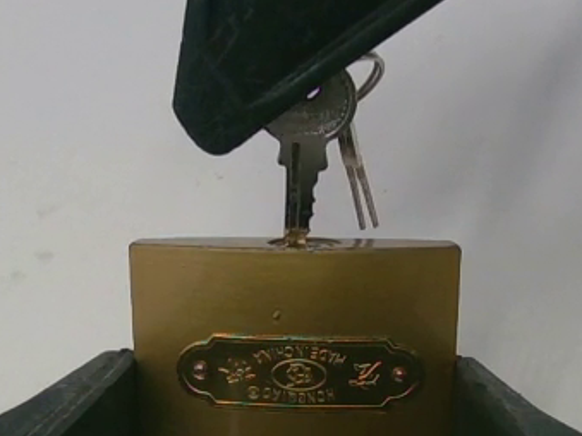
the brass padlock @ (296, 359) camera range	133 millimeters
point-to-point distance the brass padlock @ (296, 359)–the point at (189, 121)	50 millimeters
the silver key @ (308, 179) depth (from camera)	148 millimeters
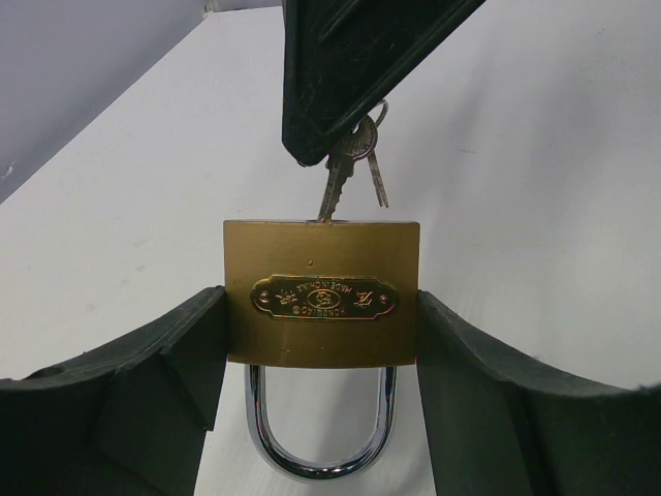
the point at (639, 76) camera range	324 millimeters
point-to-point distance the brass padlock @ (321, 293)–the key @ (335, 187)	38 millimeters
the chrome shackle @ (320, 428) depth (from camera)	219 millimeters
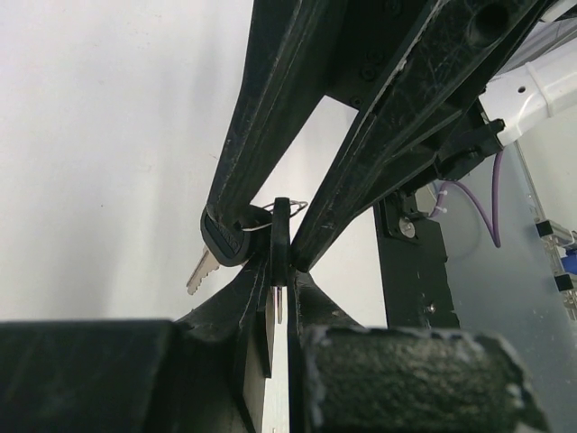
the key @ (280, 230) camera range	123 millimeters
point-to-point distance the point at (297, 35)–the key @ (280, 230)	61 millimeters
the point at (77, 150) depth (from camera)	265 millimeters
